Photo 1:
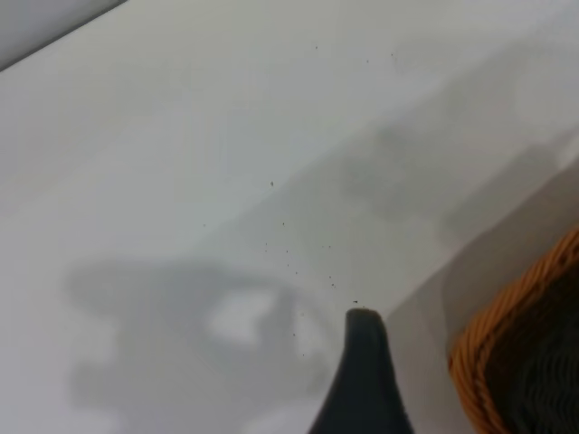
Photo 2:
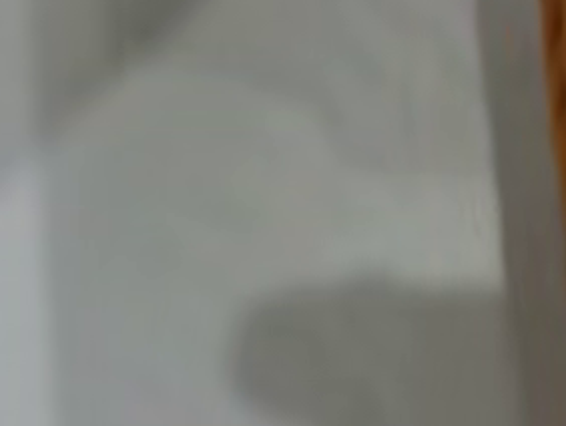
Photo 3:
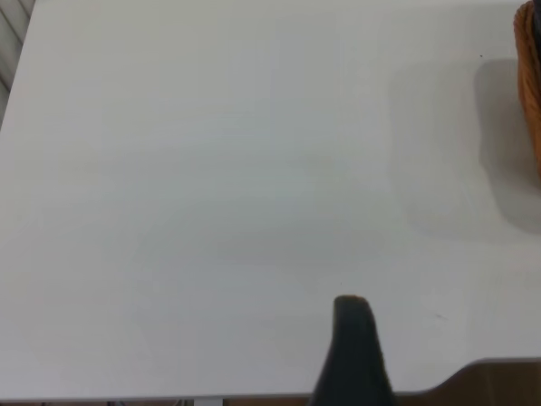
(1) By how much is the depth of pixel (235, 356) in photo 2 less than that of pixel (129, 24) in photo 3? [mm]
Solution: 380mm
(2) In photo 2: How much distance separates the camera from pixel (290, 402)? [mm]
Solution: about 255mm
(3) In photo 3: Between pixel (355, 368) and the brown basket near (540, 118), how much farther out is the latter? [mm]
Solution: about 371mm
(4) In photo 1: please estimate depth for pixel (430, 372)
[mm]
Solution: about 386mm
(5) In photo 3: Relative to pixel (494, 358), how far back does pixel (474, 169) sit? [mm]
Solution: about 82mm
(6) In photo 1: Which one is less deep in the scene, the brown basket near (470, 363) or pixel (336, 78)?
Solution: the brown basket near (470, 363)
